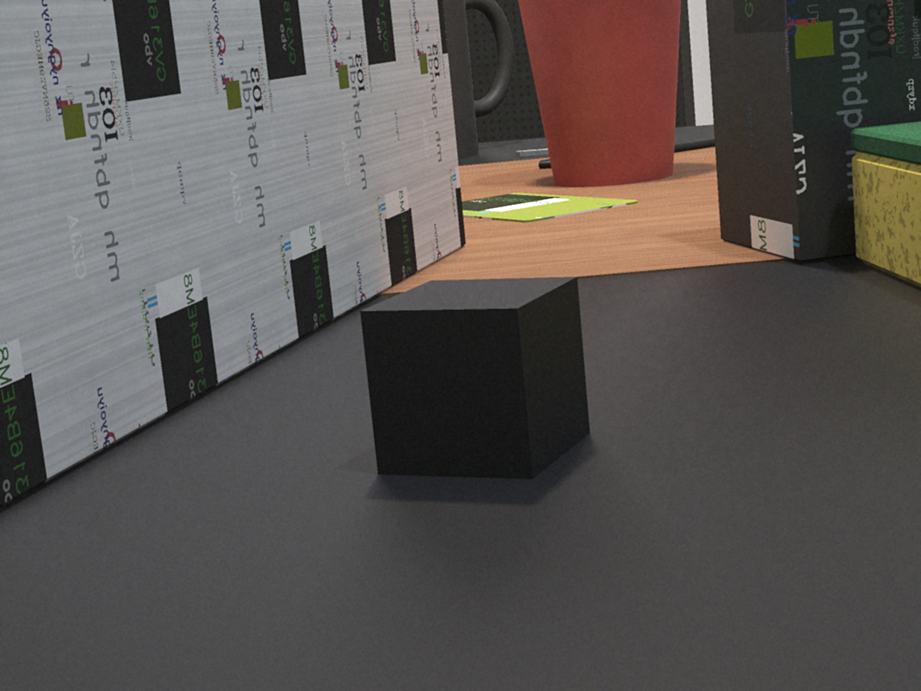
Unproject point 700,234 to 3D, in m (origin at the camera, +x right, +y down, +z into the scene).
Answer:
(0.078, -0.036, 0.520)

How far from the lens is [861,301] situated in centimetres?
38.7

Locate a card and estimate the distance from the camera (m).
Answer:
(535, 206), 0.633 m

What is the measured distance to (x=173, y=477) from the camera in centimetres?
28.7

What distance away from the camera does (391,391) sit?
27.2 cm

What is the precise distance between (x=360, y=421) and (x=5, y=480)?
7.1 centimetres

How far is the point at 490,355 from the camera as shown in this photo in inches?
10.34

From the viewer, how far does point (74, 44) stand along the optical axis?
0.996ft

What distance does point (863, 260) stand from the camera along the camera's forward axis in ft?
1.429

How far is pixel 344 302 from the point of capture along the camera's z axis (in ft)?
1.425

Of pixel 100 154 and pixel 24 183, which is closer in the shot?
pixel 24 183

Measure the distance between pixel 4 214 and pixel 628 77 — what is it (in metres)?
0.435

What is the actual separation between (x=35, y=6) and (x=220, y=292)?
0.089 meters

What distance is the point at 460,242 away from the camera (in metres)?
0.541

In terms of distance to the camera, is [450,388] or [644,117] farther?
[644,117]

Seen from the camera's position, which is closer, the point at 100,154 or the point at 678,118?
the point at 100,154

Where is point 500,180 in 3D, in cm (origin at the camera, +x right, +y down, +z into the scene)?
(1.9, -7.8, 75.9)

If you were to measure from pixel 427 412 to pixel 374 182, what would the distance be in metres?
0.200
